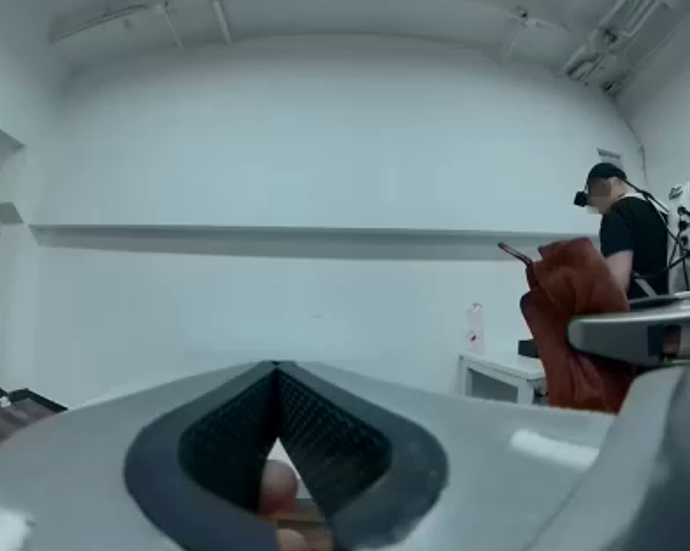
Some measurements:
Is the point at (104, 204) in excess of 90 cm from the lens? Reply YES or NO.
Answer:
YES
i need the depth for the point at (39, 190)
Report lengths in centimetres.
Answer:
103.9 cm
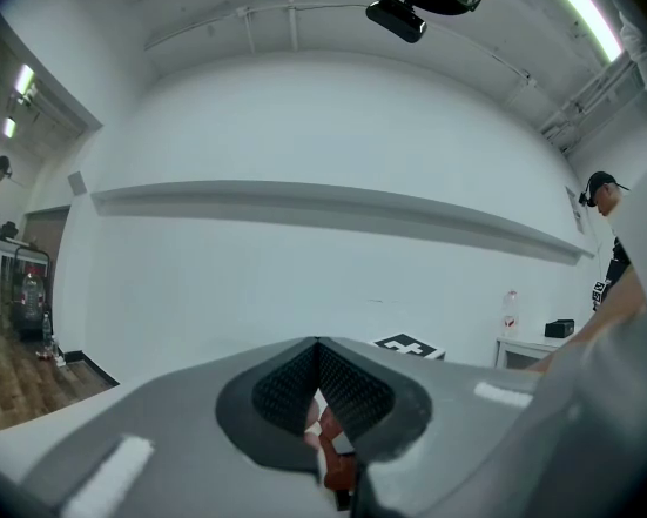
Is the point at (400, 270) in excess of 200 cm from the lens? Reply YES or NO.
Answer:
NO
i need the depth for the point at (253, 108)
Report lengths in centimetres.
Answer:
77.7 cm
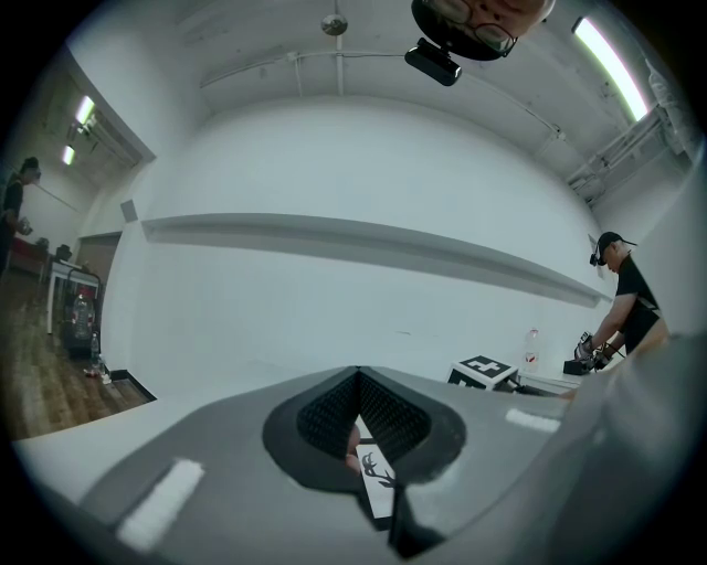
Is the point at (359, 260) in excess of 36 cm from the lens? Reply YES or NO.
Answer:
YES
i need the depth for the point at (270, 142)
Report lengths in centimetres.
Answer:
85.2 cm
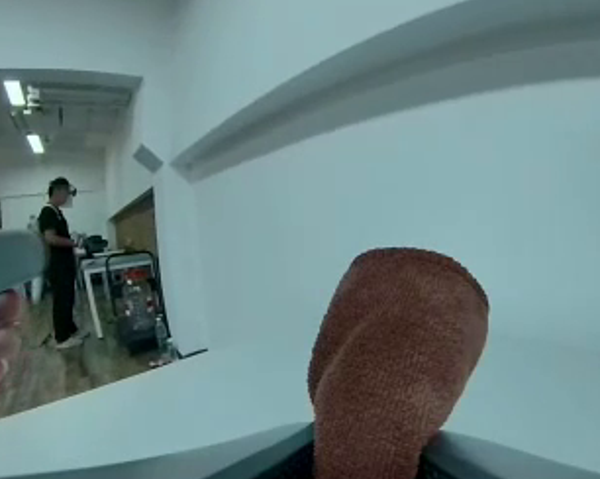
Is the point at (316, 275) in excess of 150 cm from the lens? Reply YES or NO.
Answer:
NO
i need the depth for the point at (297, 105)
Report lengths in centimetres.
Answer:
109.7 cm
